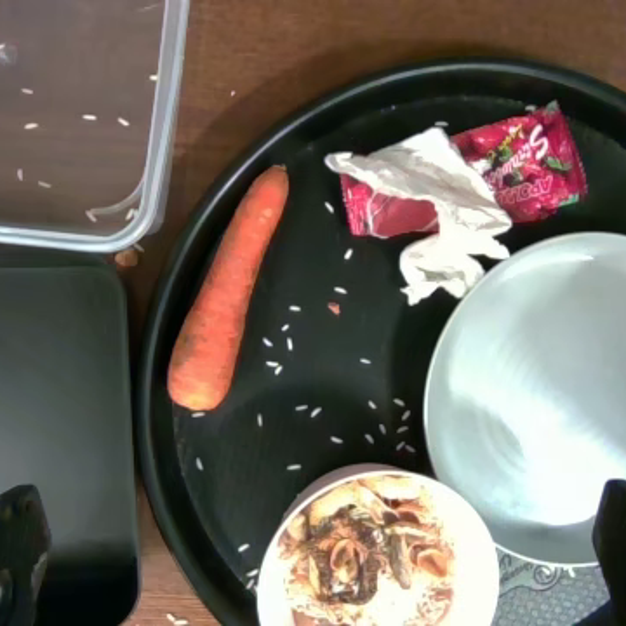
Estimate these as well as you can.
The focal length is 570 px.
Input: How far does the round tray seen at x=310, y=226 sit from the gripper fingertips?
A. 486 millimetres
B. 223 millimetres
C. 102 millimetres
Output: B
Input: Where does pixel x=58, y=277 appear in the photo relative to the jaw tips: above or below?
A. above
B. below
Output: A
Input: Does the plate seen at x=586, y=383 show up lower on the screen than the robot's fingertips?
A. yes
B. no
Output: B
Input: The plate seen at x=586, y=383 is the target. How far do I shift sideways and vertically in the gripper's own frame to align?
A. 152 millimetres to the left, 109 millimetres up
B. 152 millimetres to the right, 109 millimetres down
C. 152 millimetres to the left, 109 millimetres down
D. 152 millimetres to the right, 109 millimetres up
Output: B
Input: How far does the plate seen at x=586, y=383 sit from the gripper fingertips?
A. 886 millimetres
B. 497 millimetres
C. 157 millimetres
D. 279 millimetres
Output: D
